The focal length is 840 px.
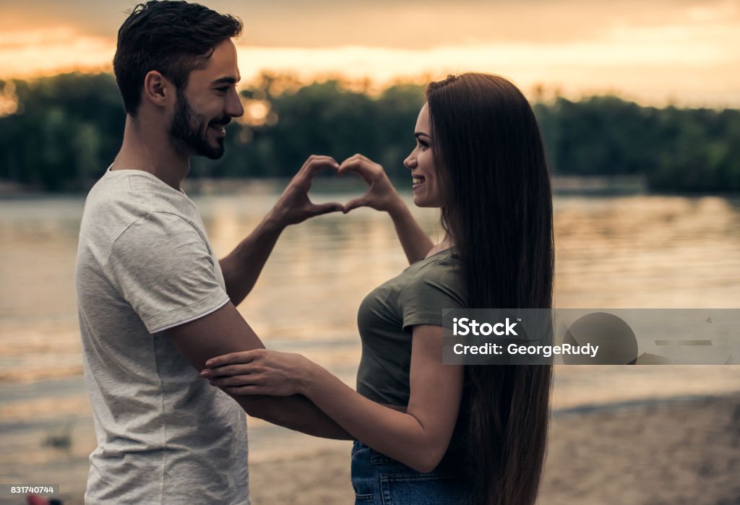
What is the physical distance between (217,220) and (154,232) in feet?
175

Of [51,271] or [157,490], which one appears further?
[51,271]

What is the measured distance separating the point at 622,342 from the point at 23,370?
10724 mm

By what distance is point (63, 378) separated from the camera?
12117mm

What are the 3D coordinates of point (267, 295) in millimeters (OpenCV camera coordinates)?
(-2610, 1107, 21516)

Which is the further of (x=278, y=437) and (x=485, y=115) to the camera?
(x=278, y=437)

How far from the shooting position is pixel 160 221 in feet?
7.14

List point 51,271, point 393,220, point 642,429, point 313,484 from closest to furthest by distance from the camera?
point 393,220, point 313,484, point 642,429, point 51,271

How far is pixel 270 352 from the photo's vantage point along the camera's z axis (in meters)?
2.17

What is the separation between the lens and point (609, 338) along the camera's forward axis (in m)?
3.63

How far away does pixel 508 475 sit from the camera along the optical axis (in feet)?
7.69

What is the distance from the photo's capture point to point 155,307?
215 cm

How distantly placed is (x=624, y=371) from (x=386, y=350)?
10475mm

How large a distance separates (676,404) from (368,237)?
1320 inches

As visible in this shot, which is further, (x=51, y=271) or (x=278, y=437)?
(x=51, y=271)

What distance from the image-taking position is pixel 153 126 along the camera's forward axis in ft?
8.01

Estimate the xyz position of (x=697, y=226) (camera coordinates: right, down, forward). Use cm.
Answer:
(1933, -153, 4972)

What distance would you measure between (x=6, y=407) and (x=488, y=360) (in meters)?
9.45

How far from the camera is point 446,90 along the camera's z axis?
238cm

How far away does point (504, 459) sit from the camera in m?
2.34

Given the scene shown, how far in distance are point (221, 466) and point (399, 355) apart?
1.94ft

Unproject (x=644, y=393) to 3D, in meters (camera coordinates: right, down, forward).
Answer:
(3.38, 1.74, 10.38)

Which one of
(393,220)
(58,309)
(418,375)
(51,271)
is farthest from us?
(51,271)
